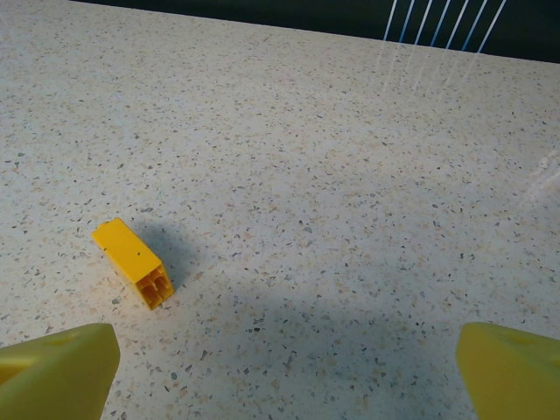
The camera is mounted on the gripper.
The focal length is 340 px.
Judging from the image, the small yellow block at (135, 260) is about 2 inches long.
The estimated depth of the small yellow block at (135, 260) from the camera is 6 inches.
